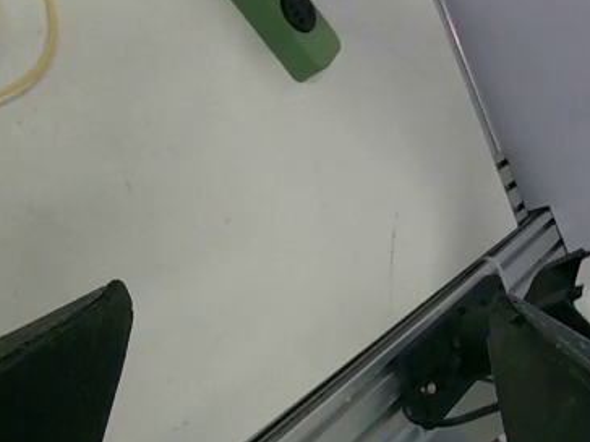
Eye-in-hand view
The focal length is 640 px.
Q: i need the depth for pixel [104, 360]
A: 13.6 cm
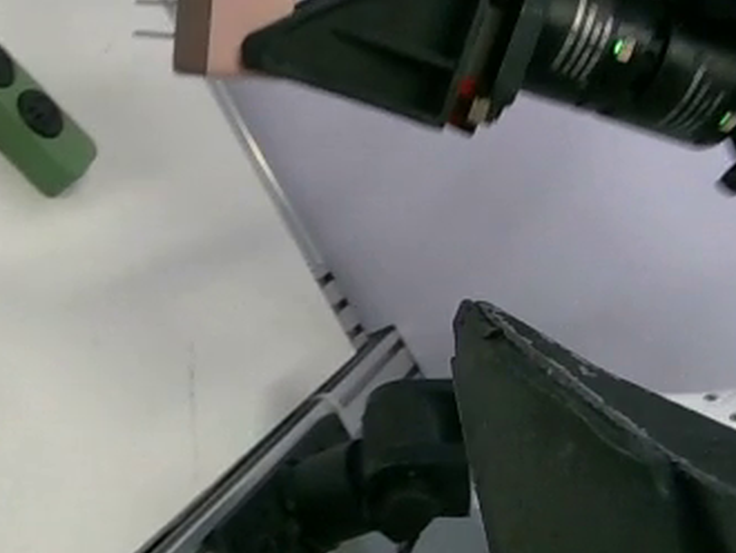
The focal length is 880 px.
Q: i need the depth for pixel [407, 429]
A: 56.1 cm
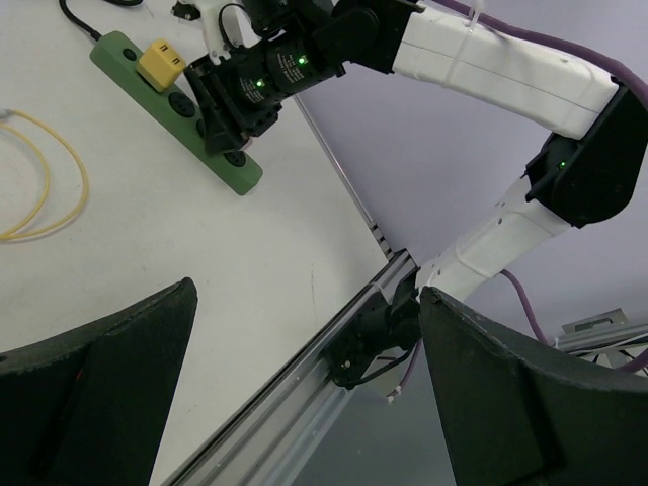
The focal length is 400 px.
Q: i need the depth for pixel [210, 37]
A: 39.4 cm
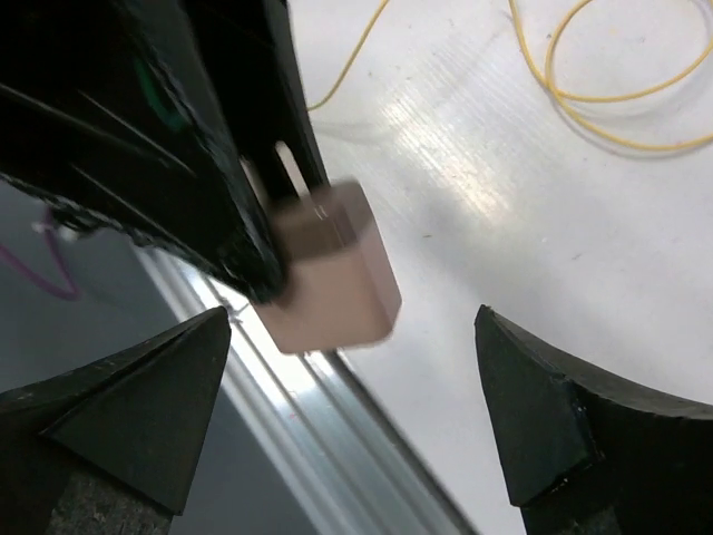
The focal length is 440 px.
Q: i need the depth for pixel [68, 272]
A: 43.1 cm
